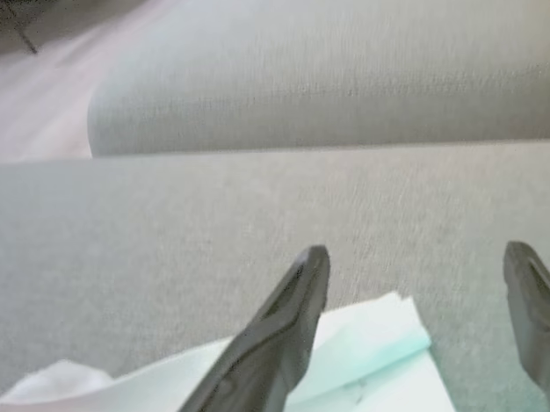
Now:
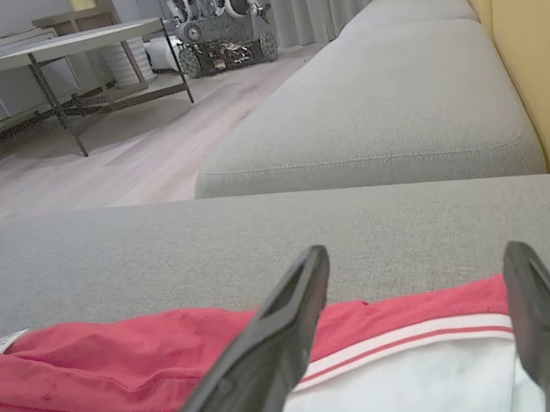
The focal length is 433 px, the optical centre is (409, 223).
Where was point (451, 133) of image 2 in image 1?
[450, 50]
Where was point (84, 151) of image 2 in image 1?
[33, 48]
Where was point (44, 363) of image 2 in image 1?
out of view
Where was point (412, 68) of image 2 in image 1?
out of view
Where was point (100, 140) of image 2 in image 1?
[51, 33]
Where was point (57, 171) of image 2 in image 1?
[1, 74]
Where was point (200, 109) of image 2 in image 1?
out of view
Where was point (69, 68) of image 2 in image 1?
out of view
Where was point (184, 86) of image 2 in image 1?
out of view
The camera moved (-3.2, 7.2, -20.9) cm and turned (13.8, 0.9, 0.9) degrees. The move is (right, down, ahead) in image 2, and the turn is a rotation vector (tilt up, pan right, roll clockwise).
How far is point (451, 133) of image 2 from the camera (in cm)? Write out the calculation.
Same point in image 1: (450, 50)
Lens distortion: small
Corrected for the turn = (450, 50) rotated by (-13.8, -0.9, -0.9) degrees = (439, 162)
Parallax in y = 162 − 133 = 29 px
Pixels from centre = 162 − 223 = -61 px
Depth = (focal length × move down − pixels from centre × move ahead) ÷ parallax = (433 × 7.2 − (-61) × (-20.9)) ÷ 29 = (3117.6 − 1274.9) ÷ 29 = 1842.7 ÷ 29 = 63.5 cm
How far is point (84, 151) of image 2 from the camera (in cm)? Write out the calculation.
Same point in image 1: (33, 48)
Lens distortion: too large to triangulate
Depth by eye ≈ 190.5 cm
